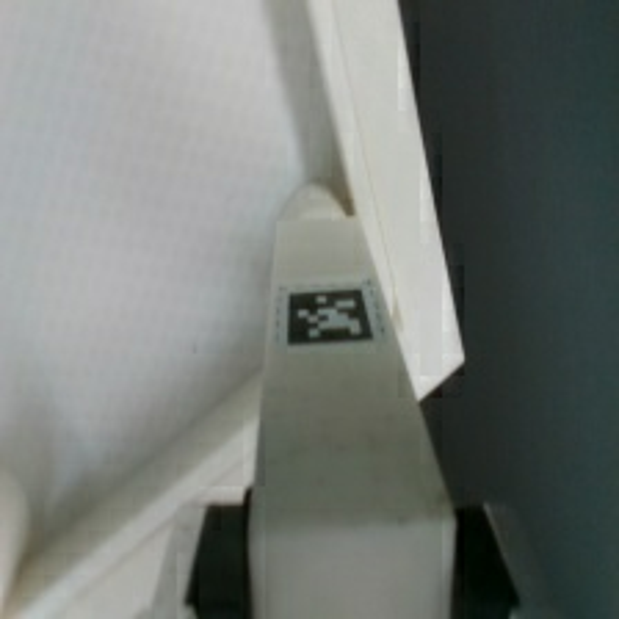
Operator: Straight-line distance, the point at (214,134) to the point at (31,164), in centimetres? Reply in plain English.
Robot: The vector from the point at (214,134) to the point at (31,164) has a length of 7.3 centimeters.
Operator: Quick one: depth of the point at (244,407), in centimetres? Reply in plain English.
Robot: The range from the camera to the point at (244,407) is 19.2 centimeters.
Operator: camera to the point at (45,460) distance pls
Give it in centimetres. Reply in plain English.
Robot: The camera sees the point at (45,460) at a depth of 20.3 centimeters.
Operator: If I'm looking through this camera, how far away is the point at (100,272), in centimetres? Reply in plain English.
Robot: The camera is separated from the point at (100,272) by 18.9 centimeters.
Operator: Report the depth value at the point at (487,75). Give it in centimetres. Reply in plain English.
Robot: Relative to the camera, the point at (487,75) sits at a depth of 19.1 centimeters.
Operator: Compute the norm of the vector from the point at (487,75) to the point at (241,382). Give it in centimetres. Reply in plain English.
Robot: The estimated distance from the point at (241,382) to the point at (487,75) is 13.5 centimeters.
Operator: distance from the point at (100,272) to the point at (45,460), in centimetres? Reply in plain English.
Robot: The 3D distance between the point at (100,272) and the point at (45,460) comes to 6.0 centimeters.
